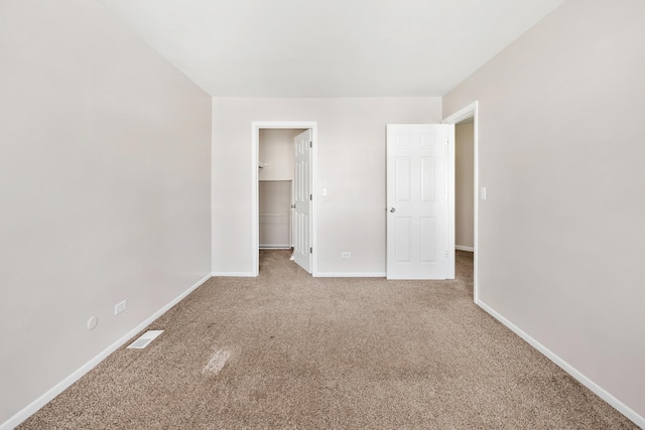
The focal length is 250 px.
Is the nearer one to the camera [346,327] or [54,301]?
[54,301]

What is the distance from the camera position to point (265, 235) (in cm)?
559

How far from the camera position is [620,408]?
4.42 feet

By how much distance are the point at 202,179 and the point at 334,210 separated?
1778 millimetres

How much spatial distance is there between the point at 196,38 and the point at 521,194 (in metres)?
3.01

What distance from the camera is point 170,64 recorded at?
255 cm

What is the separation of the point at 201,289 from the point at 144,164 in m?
1.62

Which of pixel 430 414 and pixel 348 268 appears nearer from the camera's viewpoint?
pixel 430 414

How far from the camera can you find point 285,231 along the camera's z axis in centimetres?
558

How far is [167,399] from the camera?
1419 mm

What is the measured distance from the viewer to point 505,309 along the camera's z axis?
2.27 meters

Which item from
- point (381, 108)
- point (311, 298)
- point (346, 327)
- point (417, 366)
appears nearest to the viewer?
point (417, 366)

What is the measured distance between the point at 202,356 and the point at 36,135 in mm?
1645

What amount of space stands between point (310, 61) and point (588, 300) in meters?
2.84

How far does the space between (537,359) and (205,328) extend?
8.39 ft

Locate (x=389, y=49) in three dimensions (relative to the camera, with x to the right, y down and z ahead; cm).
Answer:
(61, -150, 230)

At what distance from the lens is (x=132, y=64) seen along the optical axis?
2055 millimetres

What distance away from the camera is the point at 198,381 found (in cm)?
155

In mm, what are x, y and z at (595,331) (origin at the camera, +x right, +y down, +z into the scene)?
(1616, 693, 1502)

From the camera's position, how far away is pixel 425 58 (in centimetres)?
246

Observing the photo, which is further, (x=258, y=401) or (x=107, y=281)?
(x=107, y=281)

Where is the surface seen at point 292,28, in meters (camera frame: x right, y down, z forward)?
(-0.23, -1.47, 2.00)

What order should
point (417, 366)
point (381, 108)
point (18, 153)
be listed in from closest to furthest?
point (18, 153)
point (417, 366)
point (381, 108)
